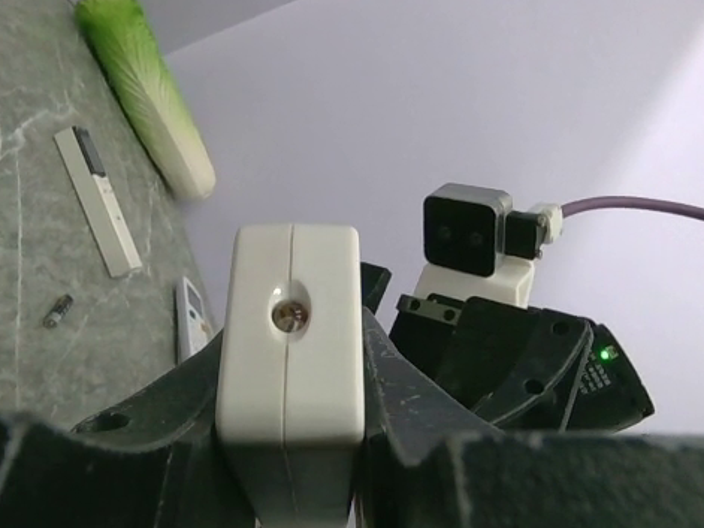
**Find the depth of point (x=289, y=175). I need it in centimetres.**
89.4 centimetres

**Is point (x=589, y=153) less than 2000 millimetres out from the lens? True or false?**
true

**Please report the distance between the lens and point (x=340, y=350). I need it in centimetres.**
8.3 centimetres

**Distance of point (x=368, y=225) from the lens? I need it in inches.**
34.4 inches

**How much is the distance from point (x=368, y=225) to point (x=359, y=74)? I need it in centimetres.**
24.0 centimetres

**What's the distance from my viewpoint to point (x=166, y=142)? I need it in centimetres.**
79.2 centimetres

